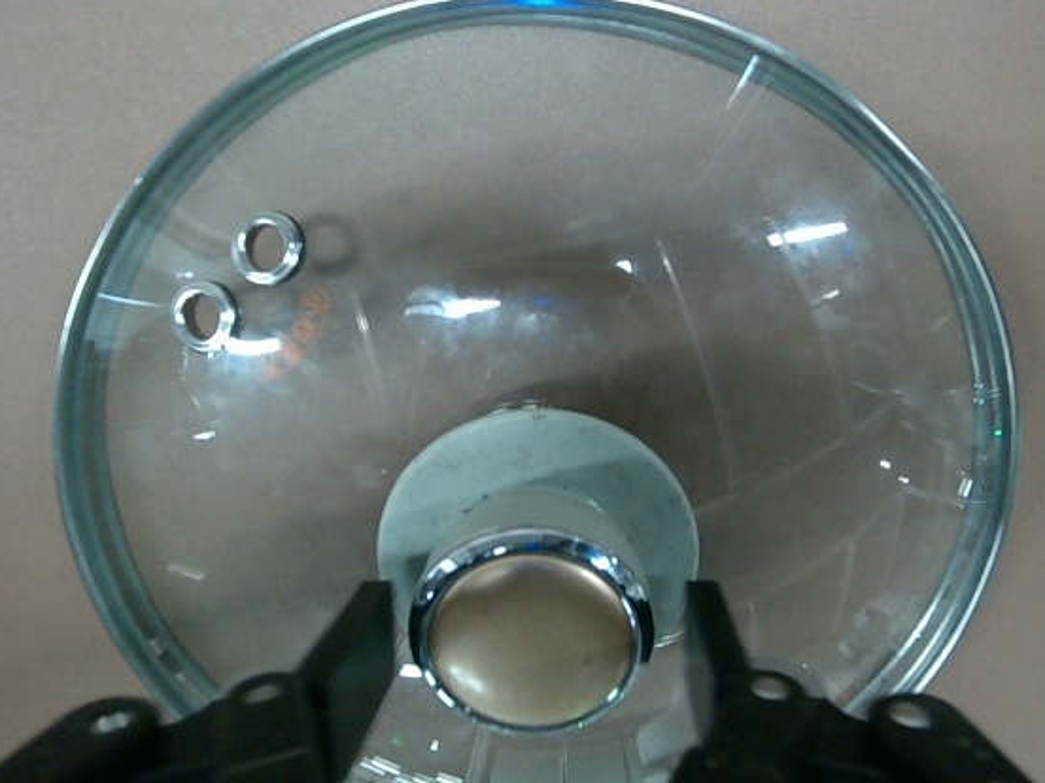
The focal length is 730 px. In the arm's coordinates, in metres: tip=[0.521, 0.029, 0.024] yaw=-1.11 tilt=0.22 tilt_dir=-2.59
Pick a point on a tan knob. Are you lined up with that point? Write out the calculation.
Tan knob: pixel (535, 636)
Spot straight below the gripper: (538, 615)
Gap right in the picture ≈ 0.002 m
Gap up in the picture ≈ 0.024 m (measured parallel to the ground, though from here the point appears below the landing spot)
Picture right, in the arm's axes = (cos(yaw), sin(yaw)) = (cos(-1.11), sin(-1.11)) = (0.445, -0.896)
Picture up, in the arm's axes = (-sin(yaw), cos(yaw)) = (0.896, 0.445)
Move = gap right × picture right + gap up × picture up = 0.002 × (0.445, -0.896) + 0.024 × (0.896, 0.445) = (0.022, 0.009) m
Target = tip + move = (0.521, 0.029) + (0.022, 0.009) = (0.543, 0.038) m
Length of the move = √(0.022² + 0.009²) = 0.024 m
Lined up (within 0.02 m)? 0.024 ≥ 0.02, so no
